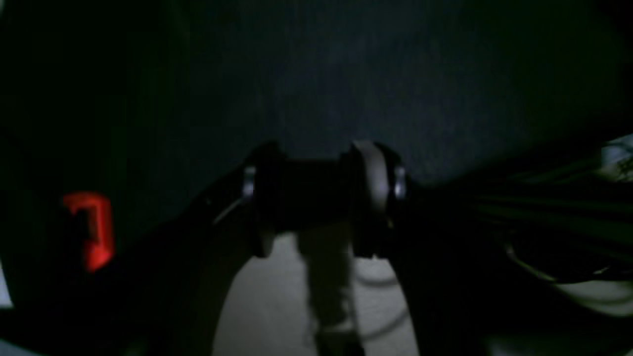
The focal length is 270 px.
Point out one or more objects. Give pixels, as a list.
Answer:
- red clamp [91,230]

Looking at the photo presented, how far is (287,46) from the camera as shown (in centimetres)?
16.9

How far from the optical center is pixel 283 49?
169 millimetres

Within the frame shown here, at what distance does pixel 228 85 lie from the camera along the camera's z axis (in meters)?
0.18
